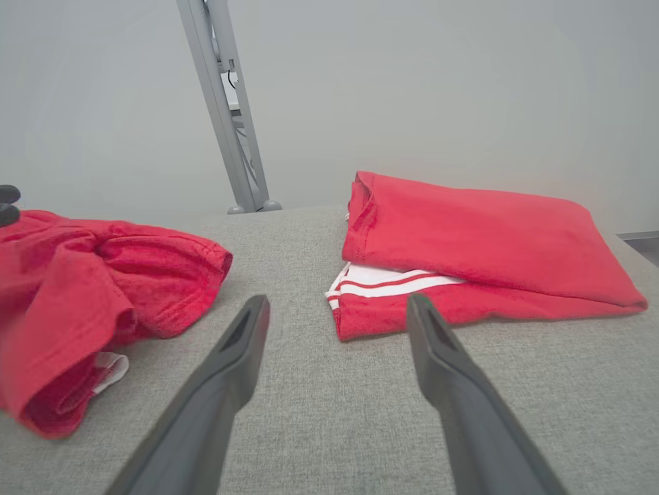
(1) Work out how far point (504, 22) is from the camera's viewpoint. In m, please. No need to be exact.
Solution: Its depth is about 0.55 m.
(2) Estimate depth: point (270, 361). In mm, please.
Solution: Point (270, 361) sits about 197 mm away.
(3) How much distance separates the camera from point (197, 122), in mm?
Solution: Maybe 628 mm.
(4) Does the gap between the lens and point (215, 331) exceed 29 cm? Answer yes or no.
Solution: no
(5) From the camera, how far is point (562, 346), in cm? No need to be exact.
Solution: Roughly 19 cm from the viewpoint.
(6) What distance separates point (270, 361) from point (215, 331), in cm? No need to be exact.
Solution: approx 5 cm
